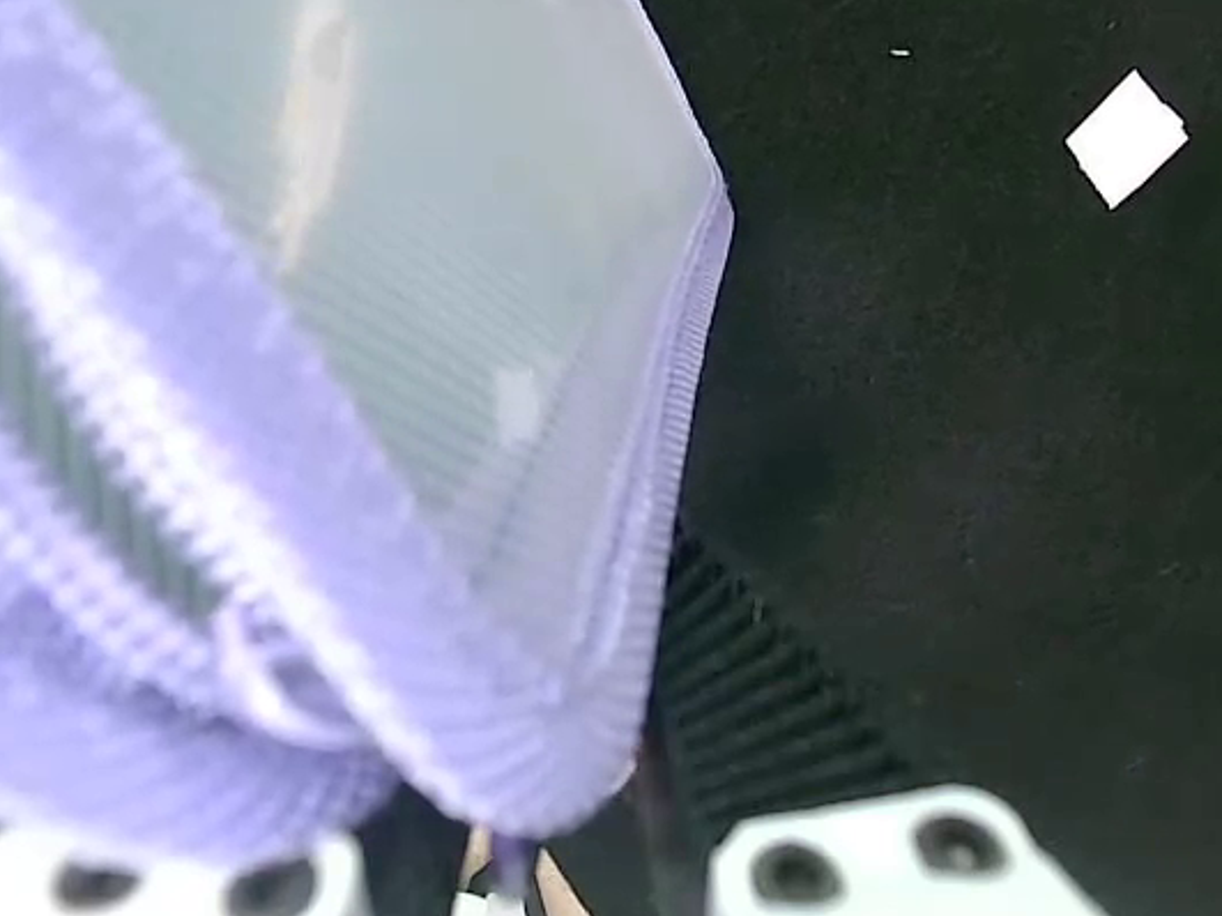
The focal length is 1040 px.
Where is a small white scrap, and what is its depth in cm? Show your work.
Pixel: (1124, 136)
Endpoints: (1087, 177), (1163, 101)
Size in pixels = √((1163 - 1087)² + (177 - 101)²) = 107 px
True size ≈ 2.5 cm
Distance = focal length × true size / size in pixels = 1040 × 2.5 / 107 = 24.3 cm
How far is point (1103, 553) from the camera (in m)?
0.27
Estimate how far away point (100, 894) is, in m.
0.06
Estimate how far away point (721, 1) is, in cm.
24.2
